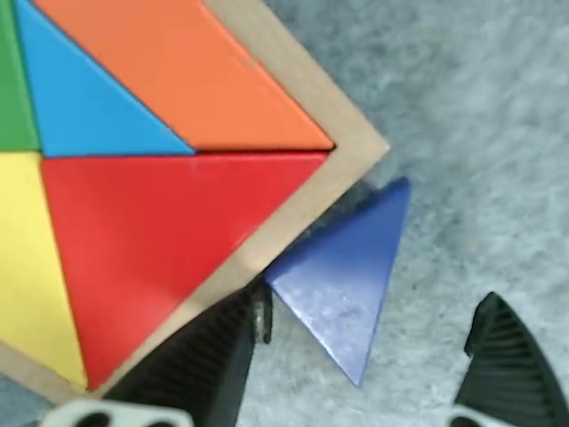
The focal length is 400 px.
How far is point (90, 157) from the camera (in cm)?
9.3
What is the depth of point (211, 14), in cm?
8.6
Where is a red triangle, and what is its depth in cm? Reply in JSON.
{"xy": [147, 226], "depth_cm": 9.9}
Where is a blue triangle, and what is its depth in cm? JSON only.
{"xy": [87, 116], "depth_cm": 9.1}
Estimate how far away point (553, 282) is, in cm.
12.5
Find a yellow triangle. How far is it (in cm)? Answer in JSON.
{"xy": [36, 320], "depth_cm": 10.7}
